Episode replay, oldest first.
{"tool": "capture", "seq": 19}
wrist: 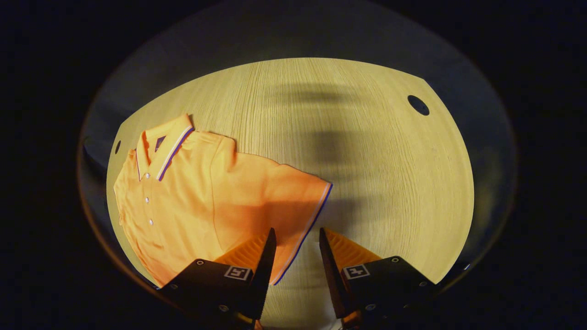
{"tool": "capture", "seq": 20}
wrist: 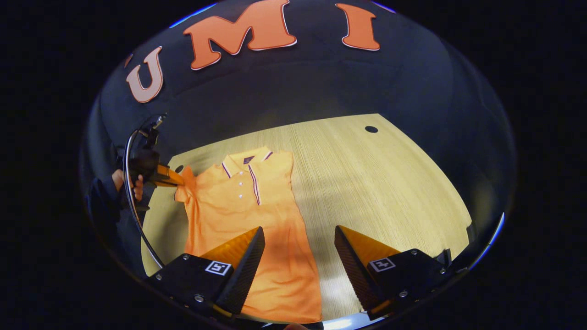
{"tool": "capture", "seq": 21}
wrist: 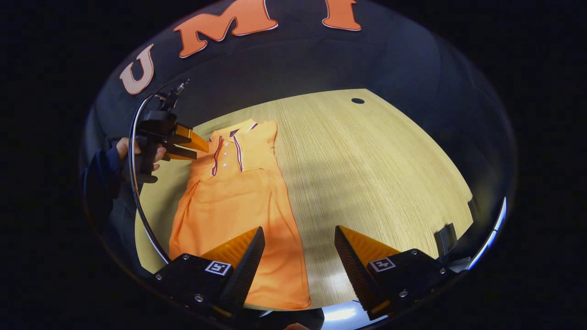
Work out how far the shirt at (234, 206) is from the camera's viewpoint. ~270 mm
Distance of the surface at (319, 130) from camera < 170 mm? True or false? False
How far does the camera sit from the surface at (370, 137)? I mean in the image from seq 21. ~346 mm
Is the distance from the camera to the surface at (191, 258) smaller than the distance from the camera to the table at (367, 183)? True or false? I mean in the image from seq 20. True
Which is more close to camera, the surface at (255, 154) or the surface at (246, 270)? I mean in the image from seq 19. The surface at (246, 270)
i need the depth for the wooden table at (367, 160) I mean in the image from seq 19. ~150 mm
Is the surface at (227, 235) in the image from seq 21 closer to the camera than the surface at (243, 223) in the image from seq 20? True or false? True
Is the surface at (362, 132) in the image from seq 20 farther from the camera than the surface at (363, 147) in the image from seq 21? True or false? True
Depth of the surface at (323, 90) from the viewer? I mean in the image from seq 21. ~559 mm
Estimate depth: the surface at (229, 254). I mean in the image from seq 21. ~87 mm
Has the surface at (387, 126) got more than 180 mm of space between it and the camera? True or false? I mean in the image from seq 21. True
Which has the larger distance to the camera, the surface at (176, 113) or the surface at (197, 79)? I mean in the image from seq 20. The surface at (176, 113)
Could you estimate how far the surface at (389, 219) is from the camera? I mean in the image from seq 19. ~132 mm
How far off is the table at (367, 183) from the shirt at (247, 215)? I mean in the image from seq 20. ~304 mm
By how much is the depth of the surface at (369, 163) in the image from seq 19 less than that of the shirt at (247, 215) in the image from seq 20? 163 mm
